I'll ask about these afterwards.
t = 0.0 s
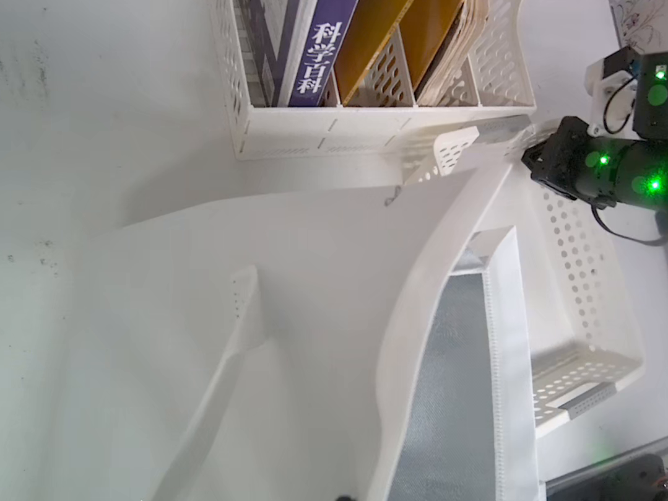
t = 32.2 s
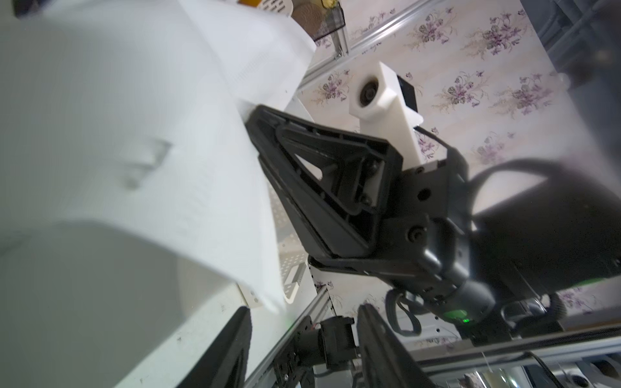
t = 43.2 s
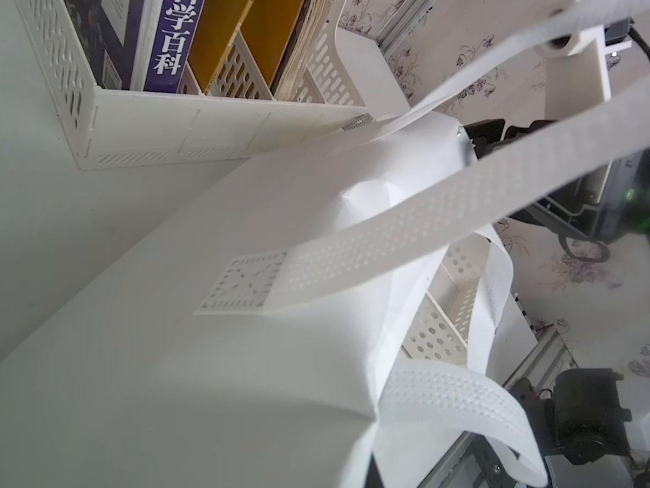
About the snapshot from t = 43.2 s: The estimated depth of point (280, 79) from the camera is 36 centimeters.
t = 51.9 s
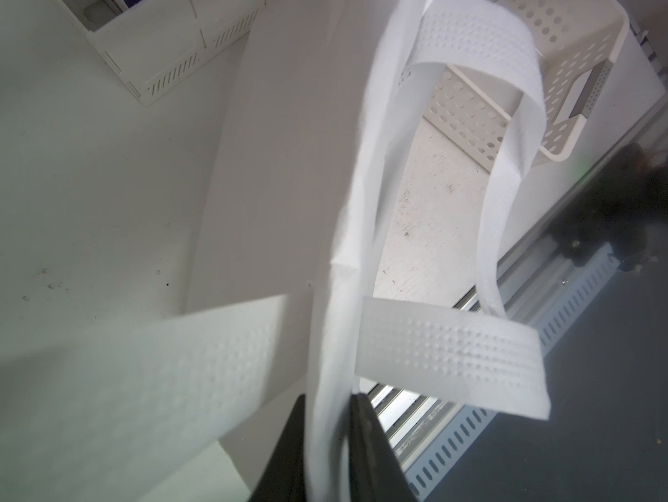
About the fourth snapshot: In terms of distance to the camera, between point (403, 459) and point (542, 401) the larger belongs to point (403, 459).
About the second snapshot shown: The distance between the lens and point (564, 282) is 11 centimeters.
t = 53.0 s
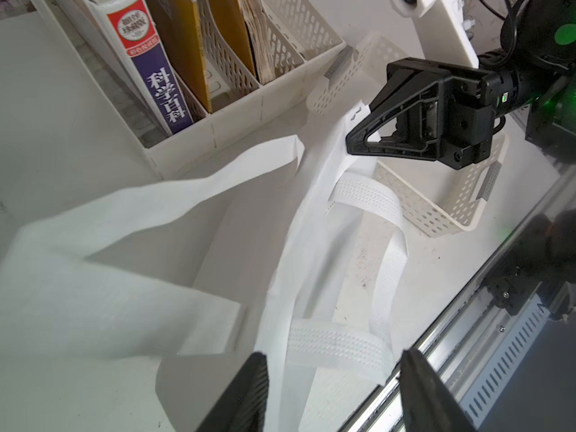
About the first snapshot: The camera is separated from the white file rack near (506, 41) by 49 centimeters.
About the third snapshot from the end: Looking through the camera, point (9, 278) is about 26 centimeters away.
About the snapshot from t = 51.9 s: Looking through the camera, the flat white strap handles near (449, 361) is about 8 centimeters away.
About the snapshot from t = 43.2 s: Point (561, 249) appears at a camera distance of 73 centimeters.
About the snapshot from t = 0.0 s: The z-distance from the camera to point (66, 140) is 39 centimeters.
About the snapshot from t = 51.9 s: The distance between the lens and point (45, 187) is 26 centimeters.
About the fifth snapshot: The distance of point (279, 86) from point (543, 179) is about 56 centimeters.
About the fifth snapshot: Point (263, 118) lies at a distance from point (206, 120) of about 11 centimeters.
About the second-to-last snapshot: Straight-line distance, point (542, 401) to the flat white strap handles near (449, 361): 4 centimeters.
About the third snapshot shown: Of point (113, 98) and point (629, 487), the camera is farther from point (629, 487).
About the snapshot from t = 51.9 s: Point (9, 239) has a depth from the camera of 26 centimeters.
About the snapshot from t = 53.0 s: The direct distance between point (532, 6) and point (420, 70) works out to 9 centimeters.
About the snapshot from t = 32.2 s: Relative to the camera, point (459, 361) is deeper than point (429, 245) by 27 centimeters.
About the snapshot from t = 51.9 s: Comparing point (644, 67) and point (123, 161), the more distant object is point (644, 67).
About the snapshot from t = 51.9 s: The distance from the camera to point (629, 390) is 41 centimeters.
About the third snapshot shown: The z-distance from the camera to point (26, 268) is 27 centimeters.
